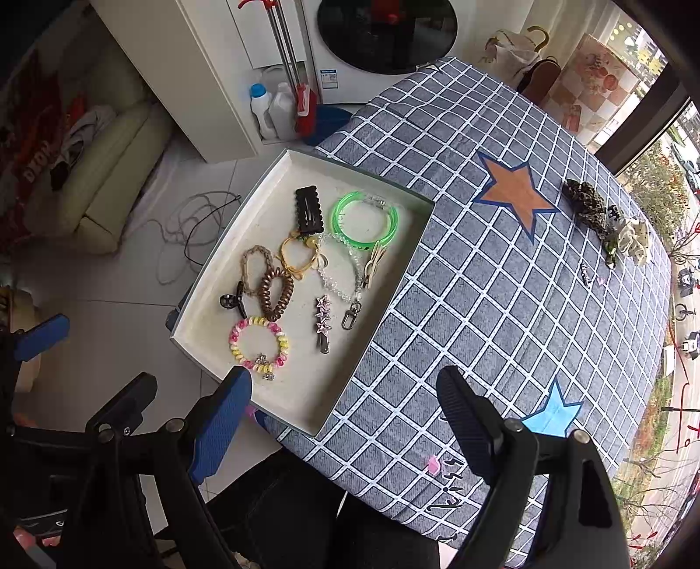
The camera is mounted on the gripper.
the shallow white tray at pixel (232,245) camera distance (mm): 323
the spot at pixel (521,360) camera distance (mm): 276
the spot at pixel (302,116) camera distance (mm): 817
the spot at pixel (160,345) camera distance (mm): 900
the checked tablecloth at pixel (481,272) camera distance (mm): 301
the spot at pixel (265,253) camera distance (mm): 315
